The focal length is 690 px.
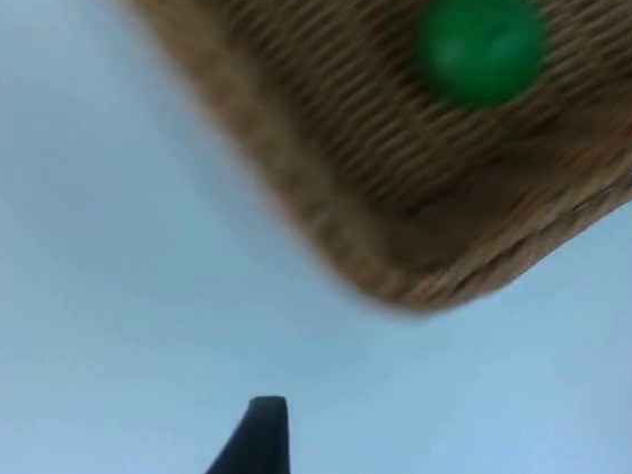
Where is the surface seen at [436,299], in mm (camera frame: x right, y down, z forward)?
(37, 19, 211)

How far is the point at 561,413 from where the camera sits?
282 millimetres

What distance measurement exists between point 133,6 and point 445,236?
4.79 inches

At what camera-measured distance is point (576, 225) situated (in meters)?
0.22

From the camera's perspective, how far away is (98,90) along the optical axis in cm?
26.6

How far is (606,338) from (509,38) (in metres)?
0.13

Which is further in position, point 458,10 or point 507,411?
point 507,411

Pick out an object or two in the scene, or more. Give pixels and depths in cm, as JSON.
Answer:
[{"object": "green ball", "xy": [479, 41], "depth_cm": 24.1}, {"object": "basket", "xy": [348, 226], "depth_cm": 20.8}]

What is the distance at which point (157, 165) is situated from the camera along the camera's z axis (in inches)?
10.56

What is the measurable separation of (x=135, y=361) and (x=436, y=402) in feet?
0.39

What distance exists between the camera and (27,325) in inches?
10.33

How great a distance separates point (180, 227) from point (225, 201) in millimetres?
20

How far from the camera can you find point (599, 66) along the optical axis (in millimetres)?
276

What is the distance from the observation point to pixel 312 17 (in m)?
0.26

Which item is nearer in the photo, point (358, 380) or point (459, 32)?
point (459, 32)

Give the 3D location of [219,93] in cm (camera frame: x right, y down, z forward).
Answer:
(-2.9, -4.3, 20.7)

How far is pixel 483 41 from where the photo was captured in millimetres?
241
